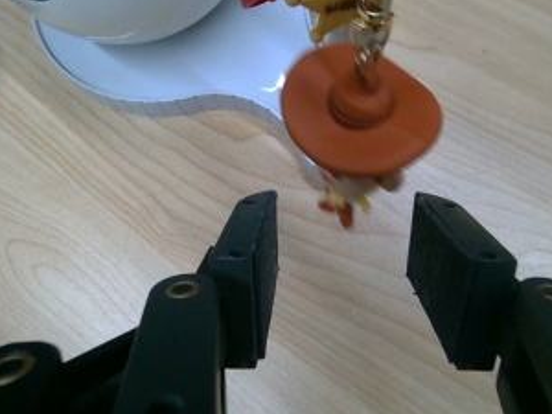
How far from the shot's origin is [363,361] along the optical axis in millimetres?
184

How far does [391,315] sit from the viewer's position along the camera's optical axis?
0.187m

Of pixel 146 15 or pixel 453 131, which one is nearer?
pixel 146 15

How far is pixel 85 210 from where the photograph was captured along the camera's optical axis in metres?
0.224

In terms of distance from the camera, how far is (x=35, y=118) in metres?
0.244

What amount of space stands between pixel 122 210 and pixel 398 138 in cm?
15.9

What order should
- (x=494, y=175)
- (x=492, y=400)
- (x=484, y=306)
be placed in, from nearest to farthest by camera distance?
1. (x=484, y=306)
2. (x=492, y=400)
3. (x=494, y=175)

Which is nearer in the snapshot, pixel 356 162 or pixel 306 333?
pixel 356 162

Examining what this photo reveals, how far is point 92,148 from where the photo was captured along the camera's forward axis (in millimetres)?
234

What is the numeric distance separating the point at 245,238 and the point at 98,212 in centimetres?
16.5

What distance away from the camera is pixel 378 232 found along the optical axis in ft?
0.651

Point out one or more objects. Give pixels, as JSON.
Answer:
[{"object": "orange hat", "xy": [361, 109]}]

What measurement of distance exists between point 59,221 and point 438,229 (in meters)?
0.205

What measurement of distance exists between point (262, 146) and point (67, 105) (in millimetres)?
119

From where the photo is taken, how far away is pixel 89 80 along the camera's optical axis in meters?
0.231

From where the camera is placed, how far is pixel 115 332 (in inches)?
8.05

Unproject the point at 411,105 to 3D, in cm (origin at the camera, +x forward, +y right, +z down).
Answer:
(11.8, 4.1, -3.1)

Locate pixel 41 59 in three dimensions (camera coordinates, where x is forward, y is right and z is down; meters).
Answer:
(0.255, -0.141, -0.089)
